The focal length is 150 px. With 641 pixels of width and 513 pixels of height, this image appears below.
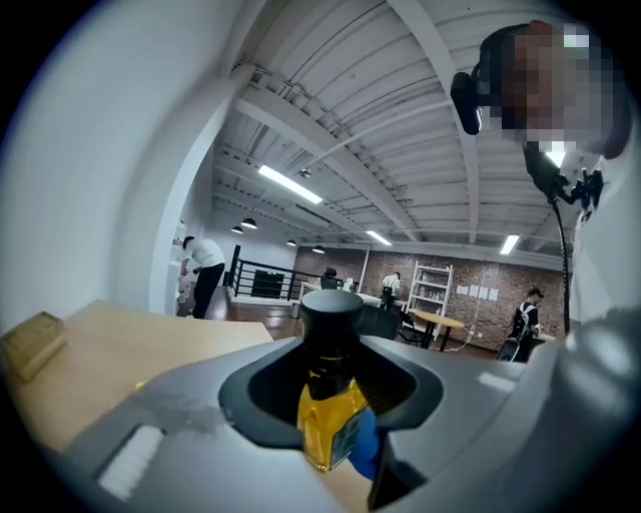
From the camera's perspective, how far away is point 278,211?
4.920 meters

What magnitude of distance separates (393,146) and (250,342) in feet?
8.428

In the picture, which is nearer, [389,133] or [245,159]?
[389,133]

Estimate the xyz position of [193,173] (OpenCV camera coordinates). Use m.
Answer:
(-1.257, -0.823, 1.078)

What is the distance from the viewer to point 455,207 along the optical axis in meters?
2.477

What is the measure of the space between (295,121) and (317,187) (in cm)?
191.3

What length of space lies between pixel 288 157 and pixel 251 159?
821 millimetres

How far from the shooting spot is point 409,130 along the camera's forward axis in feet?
4.398

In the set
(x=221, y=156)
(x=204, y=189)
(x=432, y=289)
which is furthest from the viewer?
(x=432, y=289)

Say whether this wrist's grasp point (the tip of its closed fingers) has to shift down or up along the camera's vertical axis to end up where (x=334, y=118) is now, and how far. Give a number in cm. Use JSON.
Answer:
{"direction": "up", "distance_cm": 180.4}

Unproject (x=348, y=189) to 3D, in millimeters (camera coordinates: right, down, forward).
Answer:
(523, -1508, 3113)

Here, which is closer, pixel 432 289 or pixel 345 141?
pixel 345 141

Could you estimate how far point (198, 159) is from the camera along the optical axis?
40.95 inches

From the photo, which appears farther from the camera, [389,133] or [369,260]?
[369,260]

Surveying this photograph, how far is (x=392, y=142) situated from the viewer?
5.329 feet

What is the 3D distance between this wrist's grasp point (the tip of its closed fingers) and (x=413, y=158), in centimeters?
257.0

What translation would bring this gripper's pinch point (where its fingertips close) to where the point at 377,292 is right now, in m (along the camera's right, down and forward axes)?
(1.898, 1.145, 5.104)

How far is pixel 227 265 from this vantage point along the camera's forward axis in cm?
493.4

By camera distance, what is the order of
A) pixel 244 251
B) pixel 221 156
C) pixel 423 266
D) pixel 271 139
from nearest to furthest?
pixel 271 139 → pixel 221 156 → pixel 423 266 → pixel 244 251

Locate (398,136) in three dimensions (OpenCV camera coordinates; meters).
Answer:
(0.933, -1.543, 1.490)

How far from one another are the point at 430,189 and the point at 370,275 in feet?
12.339

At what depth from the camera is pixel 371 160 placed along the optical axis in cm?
208.2

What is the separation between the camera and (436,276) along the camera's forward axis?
3.800m

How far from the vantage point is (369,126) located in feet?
4.921

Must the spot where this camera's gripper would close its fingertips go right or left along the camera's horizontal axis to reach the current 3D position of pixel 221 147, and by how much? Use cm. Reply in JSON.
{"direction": "left", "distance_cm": 199.6}

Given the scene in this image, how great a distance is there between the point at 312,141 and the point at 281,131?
1.292ft

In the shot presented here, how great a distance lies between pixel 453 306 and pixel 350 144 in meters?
4.648
